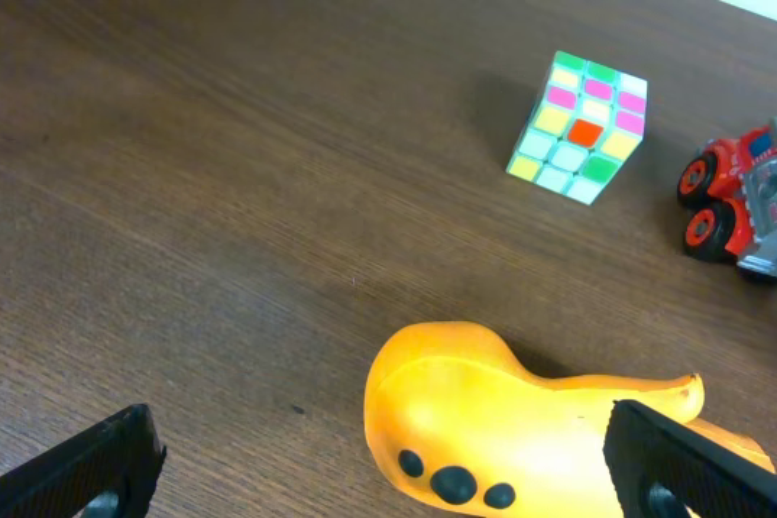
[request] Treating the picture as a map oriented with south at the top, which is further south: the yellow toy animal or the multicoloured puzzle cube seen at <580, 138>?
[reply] The multicoloured puzzle cube
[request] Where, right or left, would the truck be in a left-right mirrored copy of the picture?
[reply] Left
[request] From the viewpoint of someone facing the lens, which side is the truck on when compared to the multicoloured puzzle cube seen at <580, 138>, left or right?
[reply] Left
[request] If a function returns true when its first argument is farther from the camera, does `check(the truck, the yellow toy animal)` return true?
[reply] Yes
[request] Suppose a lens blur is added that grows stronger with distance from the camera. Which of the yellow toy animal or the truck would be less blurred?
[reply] The yellow toy animal
